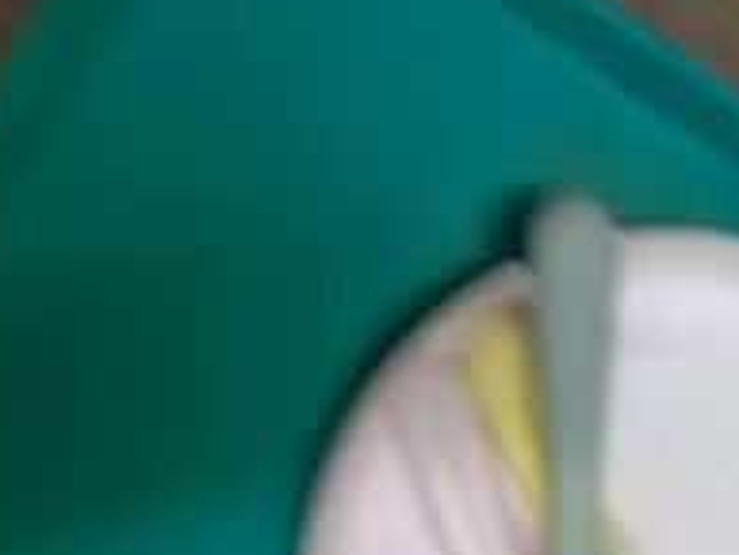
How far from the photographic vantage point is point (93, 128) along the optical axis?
320mm

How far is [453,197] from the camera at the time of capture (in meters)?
0.331

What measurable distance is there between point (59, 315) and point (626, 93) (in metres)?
0.157

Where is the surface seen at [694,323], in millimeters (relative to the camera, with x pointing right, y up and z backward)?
(88, -12, -328)

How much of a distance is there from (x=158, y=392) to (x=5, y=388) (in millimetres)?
36

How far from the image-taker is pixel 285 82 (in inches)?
12.74

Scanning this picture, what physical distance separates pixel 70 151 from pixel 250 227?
0.047 metres

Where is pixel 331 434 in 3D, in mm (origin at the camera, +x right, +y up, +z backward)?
(-9, -41, -334)

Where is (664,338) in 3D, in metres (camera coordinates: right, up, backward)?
(0.080, -0.017, -0.329)

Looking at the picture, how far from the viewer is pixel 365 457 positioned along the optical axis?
321 mm

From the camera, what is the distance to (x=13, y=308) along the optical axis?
32.2 cm

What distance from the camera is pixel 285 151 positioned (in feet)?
1.068

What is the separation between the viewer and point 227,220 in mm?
326

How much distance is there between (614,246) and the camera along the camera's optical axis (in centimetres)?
30.8

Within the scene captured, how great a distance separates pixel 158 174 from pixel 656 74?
132 mm

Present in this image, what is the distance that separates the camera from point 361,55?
325 millimetres
